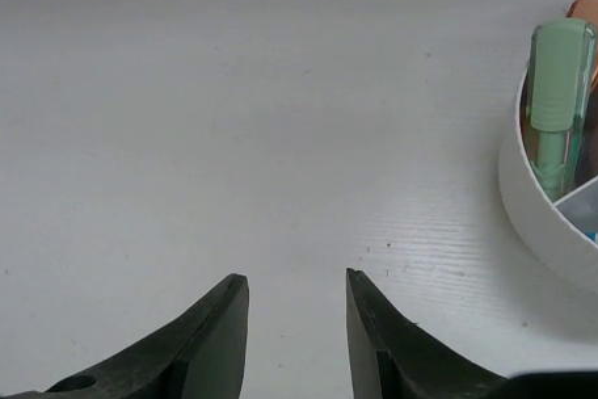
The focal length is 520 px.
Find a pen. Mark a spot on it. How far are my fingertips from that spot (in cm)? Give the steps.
Where the fingertips would meet: at (296, 283), depth ~ 14.9 cm
Pen: at (561, 42), depth ~ 22.6 cm
Ahead = object depth - fingertip depth = 22.6 - 14.9 = 7.7 cm
Right of the fingertips ~ 11.4 cm
Down from the fingertips ~ -9.5 cm
Total distance = sqrt(ahead**2 + right**2 + down**2) = sqrt(7.7**2 + 11.4**2 + (-9.5)**2) = 16.7 cm
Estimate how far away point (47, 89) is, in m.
0.416
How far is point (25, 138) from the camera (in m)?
0.406
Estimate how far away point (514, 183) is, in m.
0.258
